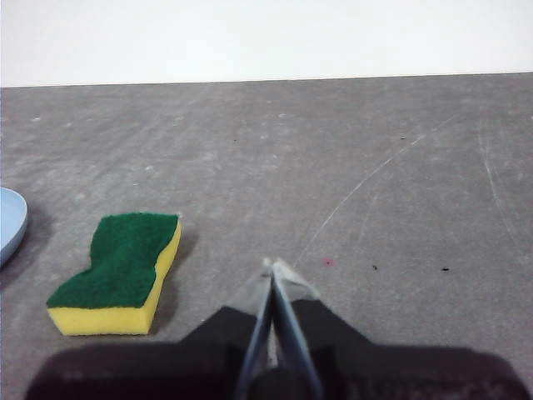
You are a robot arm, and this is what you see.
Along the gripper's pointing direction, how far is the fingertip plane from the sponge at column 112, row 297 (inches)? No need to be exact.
4 in

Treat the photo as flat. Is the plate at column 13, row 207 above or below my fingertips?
Above

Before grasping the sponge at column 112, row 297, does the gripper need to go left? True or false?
True

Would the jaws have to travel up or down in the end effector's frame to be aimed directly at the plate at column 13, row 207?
Down

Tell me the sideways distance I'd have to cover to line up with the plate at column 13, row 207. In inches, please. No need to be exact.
Left: 10 in

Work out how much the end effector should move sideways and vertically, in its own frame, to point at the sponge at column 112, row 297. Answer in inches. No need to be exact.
Left: 4 in, down: 3 in

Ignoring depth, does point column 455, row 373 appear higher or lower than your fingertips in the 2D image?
Lower

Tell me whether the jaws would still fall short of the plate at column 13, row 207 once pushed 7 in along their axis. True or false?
True

